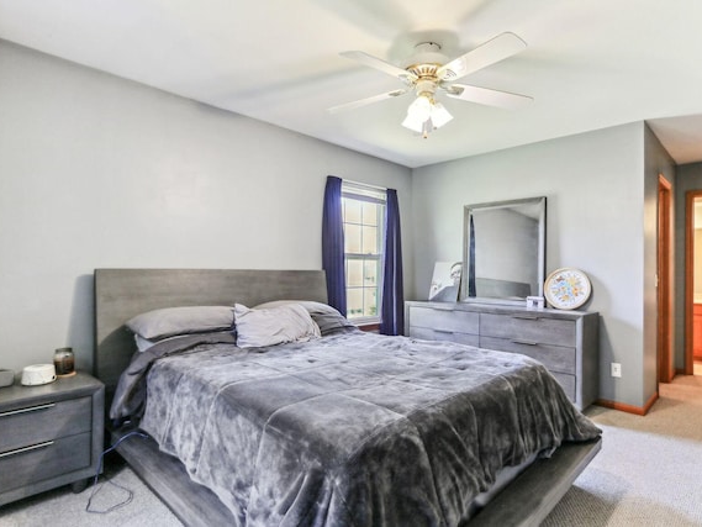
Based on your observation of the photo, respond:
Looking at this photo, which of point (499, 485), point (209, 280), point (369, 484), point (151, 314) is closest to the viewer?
point (369, 484)

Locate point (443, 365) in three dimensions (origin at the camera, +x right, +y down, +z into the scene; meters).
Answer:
(0.52, 0.58, 2.21)

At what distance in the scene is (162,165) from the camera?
3.01 m

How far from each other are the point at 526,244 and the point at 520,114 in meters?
1.41

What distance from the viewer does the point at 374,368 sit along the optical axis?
215 cm

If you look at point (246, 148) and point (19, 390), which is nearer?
point (19, 390)

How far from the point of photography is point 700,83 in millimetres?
2705

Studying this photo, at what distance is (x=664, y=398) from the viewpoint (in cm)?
394

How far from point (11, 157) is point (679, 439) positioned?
16.3ft

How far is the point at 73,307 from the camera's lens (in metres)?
2.62

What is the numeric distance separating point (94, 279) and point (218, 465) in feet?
5.60

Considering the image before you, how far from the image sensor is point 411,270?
5.25 meters

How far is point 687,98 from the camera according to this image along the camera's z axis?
294 cm

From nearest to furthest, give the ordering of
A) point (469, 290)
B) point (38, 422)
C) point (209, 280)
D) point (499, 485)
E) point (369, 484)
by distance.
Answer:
1. point (369, 484)
2. point (499, 485)
3. point (38, 422)
4. point (209, 280)
5. point (469, 290)

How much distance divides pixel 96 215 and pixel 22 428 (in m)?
1.35

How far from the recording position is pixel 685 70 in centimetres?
254

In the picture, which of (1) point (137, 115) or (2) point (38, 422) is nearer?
(2) point (38, 422)

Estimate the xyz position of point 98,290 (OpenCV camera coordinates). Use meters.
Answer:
(-1.67, 0.18, 2.62)

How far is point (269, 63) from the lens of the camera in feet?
8.41

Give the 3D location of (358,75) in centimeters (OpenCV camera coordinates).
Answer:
(5, -128, 269)

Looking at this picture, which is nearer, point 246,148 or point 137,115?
point 137,115

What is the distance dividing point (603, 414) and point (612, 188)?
6.74ft

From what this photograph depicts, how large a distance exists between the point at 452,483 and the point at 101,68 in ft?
10.5
